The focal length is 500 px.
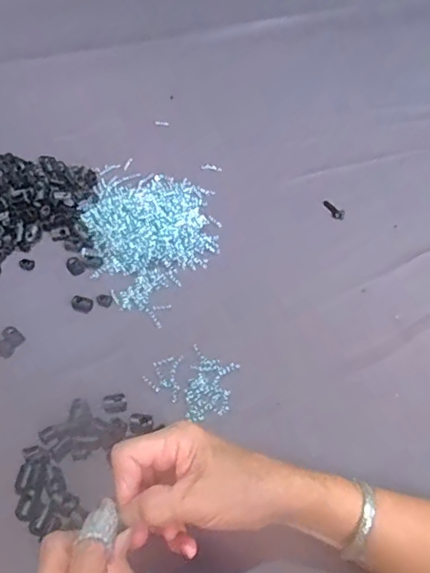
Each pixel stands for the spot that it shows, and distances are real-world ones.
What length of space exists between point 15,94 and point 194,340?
0.437 metres

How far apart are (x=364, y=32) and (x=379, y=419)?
125.2 cm

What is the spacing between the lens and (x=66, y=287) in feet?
1.764

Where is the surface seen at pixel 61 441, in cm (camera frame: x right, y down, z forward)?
(-13.0, 13.2, 41.7)

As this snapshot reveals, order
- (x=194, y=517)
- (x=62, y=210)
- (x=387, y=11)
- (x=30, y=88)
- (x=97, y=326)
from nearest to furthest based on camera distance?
(x=194, y=517)
(x=97, y=326)
(x=62, y=210)
(x=30, y=88)
(x=387, y=11)

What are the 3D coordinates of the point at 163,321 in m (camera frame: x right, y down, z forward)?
(-0.053, 0.036, 0.510)

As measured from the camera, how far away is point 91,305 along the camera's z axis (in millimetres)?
522

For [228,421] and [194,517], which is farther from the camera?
[228,421]

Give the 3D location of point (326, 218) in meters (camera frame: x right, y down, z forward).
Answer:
(0.138, -0.083, 0.633)

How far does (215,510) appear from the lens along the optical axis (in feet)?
1.010

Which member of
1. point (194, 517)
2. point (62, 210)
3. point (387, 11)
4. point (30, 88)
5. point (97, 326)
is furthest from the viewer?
point (387, 11)

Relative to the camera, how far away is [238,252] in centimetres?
57.5

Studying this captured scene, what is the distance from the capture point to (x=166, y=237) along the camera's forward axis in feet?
1.827

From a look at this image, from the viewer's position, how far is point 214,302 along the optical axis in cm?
52.5

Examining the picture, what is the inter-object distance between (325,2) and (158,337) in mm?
1276

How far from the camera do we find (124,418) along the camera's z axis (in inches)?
17.03

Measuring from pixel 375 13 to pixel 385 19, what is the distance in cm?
3.4

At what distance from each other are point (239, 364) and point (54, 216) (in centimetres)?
29.0

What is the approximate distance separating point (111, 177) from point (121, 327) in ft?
0.790

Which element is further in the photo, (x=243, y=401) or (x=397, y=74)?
(x=397, y=74)

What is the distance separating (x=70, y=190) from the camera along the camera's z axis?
61.8 centimetres

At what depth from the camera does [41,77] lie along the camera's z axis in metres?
0.691

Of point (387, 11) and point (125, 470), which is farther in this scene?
point (387, 11)
